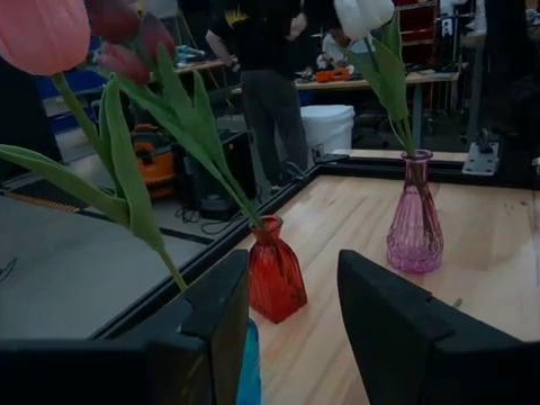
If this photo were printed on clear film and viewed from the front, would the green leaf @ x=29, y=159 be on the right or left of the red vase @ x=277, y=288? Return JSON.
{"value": "left"}
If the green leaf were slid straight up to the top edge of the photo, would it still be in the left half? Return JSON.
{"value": "yes"}
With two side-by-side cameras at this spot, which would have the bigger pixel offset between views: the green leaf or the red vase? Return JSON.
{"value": "the green leaf"}
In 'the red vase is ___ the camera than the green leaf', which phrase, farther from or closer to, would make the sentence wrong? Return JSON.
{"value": "closer to"}
